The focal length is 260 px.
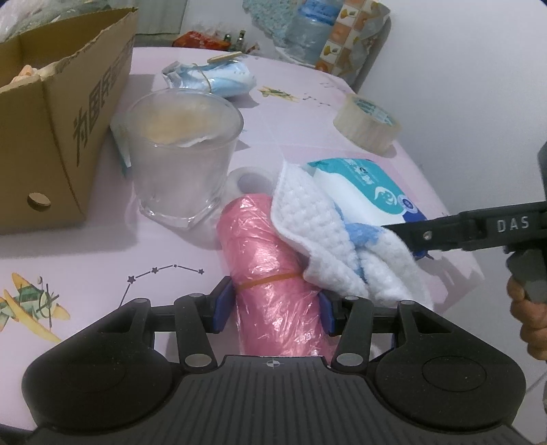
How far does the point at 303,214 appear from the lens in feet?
0.458

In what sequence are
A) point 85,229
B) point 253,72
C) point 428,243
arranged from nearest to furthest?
point 428,243
point 85,229
point 253,72

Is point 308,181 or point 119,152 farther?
point 119,152

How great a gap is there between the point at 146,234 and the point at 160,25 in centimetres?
284.3

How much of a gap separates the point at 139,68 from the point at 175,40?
186.0 cm

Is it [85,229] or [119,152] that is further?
[119,152]

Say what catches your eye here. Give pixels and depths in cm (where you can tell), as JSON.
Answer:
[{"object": "pink bag roll", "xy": [270, 264], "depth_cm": 13.5}, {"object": "glass cup", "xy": [181, 154]}, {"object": "bundled blue masks", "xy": [219, 77], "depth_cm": 27.9}, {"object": "pink worktop", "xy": [103, 260], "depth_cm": 14.4}, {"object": "cardboard box", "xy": [58, 113]}]

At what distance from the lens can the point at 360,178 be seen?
193 mm

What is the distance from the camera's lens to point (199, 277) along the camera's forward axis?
0.534ft

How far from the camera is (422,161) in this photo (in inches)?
31.35

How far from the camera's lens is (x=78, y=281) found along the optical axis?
12.9 cm

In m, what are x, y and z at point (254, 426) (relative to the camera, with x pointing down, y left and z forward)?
(0.040, 0.004, 0.040)

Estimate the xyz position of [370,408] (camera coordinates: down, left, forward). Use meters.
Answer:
(0.040, -0.021, 0.044)

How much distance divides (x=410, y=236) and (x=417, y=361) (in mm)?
96

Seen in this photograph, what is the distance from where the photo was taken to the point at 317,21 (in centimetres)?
85.6

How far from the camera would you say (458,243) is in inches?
4.50

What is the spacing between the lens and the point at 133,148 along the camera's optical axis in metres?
0.124

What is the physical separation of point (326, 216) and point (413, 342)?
0.292 ft
